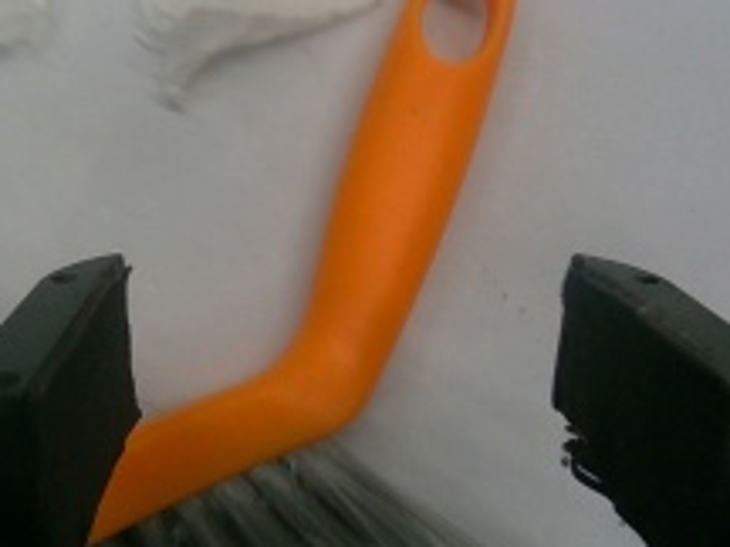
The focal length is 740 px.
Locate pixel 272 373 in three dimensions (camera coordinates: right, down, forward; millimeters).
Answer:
(-19, 20, 143)

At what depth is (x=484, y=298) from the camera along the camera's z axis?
0.167 metres

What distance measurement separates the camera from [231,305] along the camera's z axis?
15.9 cm

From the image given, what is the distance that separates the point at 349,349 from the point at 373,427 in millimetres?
24

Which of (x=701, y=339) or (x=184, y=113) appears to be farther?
(x=184, y=113)

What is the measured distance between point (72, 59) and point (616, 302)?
13.0cm

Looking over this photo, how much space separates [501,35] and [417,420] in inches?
3.32

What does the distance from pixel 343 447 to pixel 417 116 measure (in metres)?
0.071

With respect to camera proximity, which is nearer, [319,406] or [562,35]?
[319,406]

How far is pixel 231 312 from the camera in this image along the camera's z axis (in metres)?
0.159

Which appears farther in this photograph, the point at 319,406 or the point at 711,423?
the point at 319,406

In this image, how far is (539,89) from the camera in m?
0.174

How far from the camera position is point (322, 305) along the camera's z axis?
0.148 m

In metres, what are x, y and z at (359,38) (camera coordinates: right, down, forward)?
(-0.002, -0.054, 0.170)

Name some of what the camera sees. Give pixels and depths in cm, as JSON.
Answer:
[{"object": "brush", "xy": [373, 258], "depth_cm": 14.9}]

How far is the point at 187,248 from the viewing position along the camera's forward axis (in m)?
0.159

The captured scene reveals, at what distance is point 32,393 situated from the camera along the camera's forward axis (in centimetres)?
6.5

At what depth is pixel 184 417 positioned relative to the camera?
13.8cm
